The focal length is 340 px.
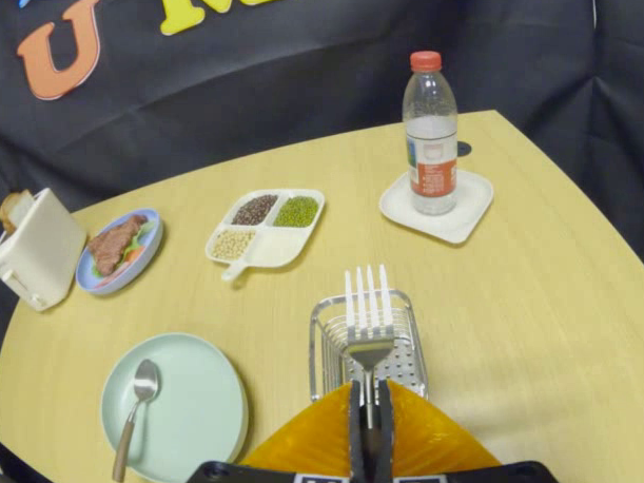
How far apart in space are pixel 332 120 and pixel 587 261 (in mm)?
674

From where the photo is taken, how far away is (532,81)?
638 millimetres

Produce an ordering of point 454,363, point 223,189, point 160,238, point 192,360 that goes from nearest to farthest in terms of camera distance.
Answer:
1. point 454,363
2. point 192,360
3. point 160,238
4. point 223,189

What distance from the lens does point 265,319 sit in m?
0.370

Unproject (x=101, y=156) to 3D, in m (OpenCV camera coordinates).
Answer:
(-0.635, -0.263, 0.773)

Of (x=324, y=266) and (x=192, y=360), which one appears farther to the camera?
(x=324, y=266)

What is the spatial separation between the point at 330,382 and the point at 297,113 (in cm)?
71.2

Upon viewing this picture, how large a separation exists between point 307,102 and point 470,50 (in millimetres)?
429

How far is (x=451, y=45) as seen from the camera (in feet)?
2.089

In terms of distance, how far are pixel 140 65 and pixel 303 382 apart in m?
0.849

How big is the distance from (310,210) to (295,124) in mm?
426

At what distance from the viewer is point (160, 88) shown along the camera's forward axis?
27.08 inches

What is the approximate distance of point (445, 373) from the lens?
0.862ft

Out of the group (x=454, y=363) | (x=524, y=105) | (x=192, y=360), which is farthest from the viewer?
(x=524, y=105)

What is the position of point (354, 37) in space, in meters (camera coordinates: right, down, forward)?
(0.050, -0.531, 0.637)

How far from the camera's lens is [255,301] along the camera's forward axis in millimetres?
394

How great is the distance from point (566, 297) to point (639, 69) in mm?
687

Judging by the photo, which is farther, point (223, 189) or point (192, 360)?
point (223, 189)

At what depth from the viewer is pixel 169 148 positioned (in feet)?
2.627

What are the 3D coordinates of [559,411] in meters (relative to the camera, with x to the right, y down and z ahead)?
(0.188, 0.167, 0.195)

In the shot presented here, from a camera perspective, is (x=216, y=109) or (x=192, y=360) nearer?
(x=192, y=360)

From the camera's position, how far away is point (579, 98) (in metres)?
0.616

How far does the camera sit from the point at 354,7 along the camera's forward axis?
58.3 centimetres
